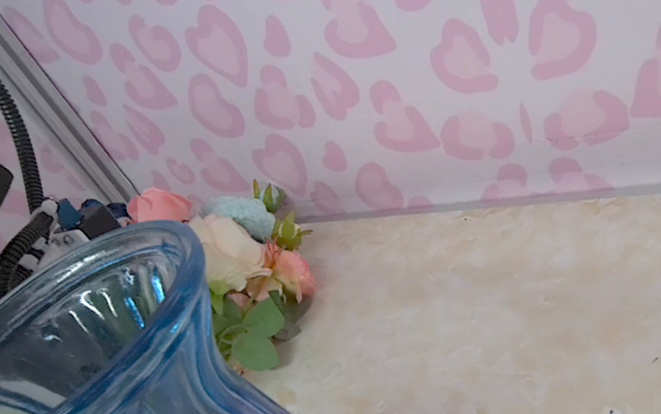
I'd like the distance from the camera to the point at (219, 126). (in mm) 715 mm
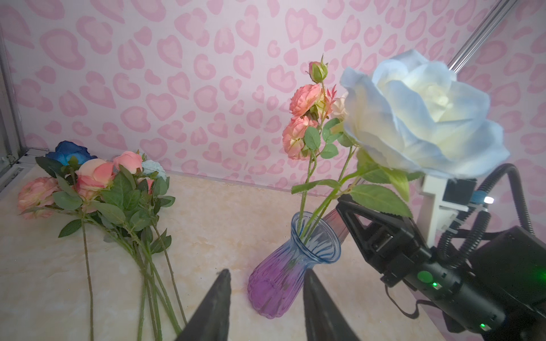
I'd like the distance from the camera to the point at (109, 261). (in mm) 369 mm
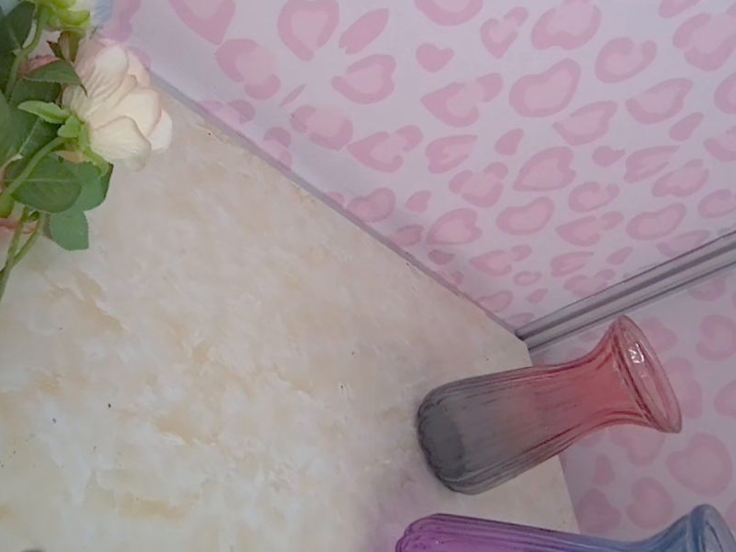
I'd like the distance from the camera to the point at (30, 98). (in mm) 341 mm
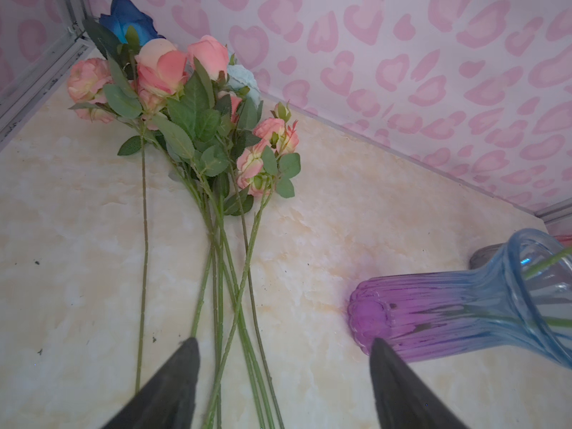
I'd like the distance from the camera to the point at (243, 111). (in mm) 399 mm
